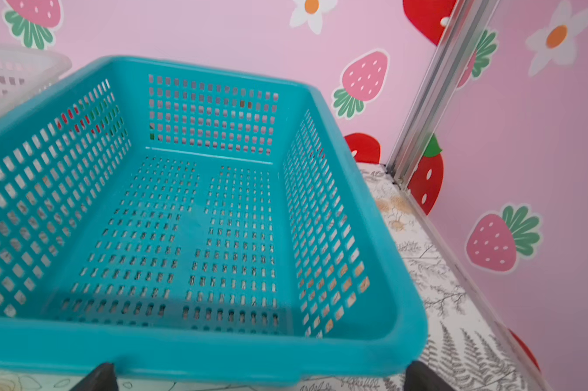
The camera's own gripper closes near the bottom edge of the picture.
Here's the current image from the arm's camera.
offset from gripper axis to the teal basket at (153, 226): 110 mm left and 54 mm down
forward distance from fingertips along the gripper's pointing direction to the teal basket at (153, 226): 197 mm
